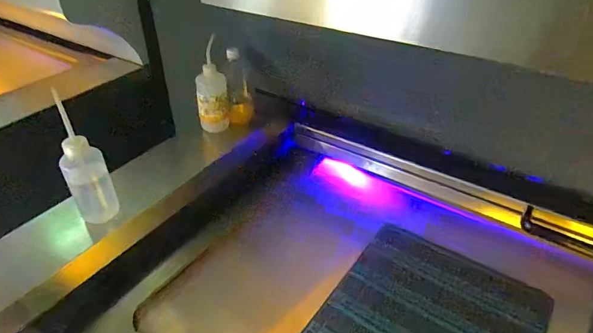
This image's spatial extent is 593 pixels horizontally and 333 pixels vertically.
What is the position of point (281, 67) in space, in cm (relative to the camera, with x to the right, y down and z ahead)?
(-4.2, -26.1, 107.4)

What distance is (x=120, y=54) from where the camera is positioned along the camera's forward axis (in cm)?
145.8

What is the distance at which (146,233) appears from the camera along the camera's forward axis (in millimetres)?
839

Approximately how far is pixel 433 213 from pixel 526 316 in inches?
17.13

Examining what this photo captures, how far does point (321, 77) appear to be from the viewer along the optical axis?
1.121 metres

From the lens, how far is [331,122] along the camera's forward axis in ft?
3.885

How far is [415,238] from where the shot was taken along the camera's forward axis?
93.4cm

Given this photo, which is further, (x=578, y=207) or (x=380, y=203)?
(x=380, y=203)

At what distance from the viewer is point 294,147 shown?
3.898 feet

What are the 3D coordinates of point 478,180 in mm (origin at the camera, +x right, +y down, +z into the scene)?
(485, 37, 1140)

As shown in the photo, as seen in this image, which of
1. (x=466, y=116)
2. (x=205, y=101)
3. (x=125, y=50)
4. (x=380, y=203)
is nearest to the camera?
(x=205, y=101)

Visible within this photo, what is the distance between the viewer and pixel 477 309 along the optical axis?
826 millimetres

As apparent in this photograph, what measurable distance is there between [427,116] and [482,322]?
0.554 m

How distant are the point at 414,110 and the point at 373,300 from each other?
0.561m

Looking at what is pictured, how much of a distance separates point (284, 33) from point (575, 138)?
730 mm

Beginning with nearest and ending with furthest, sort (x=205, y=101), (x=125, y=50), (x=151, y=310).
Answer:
(x=151, y=310) < (x=205, y=101) < (x=125, y=50)

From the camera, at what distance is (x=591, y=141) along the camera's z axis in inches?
38.65

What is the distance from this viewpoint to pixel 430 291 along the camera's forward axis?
33.79 inches

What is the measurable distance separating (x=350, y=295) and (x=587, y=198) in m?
0.628

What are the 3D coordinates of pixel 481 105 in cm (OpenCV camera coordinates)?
(47.4, -15.7, 109.3)

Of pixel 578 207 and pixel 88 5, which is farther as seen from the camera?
pixel 88 5

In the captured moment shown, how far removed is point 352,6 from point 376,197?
171.5 centimetres
